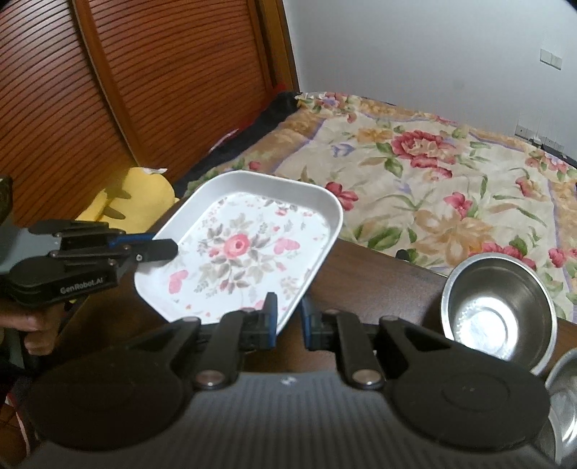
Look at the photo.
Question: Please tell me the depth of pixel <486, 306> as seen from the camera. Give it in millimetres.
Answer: 214 mm

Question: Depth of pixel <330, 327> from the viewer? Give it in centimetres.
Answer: 9.9 cm

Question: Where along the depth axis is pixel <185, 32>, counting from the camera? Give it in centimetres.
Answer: 67.3 cm

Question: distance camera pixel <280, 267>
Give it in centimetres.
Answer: 18.3 cm

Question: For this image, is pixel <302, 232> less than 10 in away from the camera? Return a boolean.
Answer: True

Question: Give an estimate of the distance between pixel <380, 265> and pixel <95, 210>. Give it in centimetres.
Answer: 72.6 cm

